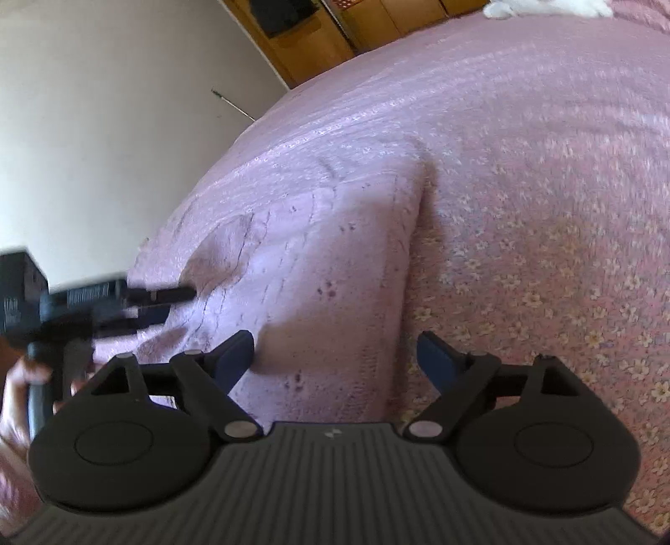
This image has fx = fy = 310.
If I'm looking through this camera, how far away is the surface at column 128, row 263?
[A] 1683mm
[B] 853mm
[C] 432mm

A

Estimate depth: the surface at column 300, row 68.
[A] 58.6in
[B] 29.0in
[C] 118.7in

C

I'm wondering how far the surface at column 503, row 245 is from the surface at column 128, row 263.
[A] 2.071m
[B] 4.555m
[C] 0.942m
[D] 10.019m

A

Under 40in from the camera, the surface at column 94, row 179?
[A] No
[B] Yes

A

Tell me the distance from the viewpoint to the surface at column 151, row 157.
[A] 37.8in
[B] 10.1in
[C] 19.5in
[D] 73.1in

D

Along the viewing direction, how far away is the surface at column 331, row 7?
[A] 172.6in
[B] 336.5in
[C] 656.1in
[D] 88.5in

D

